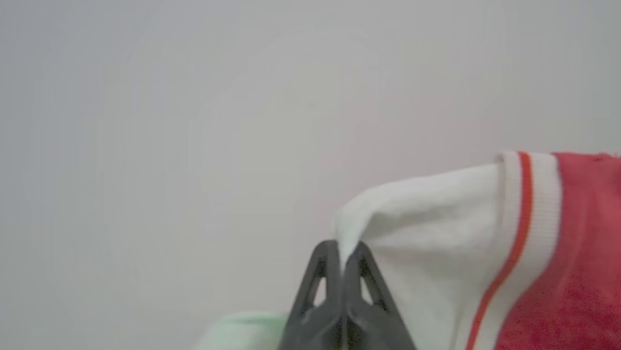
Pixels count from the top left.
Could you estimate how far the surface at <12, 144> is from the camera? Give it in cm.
25.3 cm
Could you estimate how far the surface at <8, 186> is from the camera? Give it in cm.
25.1 cm
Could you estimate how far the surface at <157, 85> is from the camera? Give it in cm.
26.3 cm
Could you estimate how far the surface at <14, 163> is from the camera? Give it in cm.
25.2 cm
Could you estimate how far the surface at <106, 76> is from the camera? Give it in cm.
26.2 cm
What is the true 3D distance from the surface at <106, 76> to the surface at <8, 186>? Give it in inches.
3.5 in
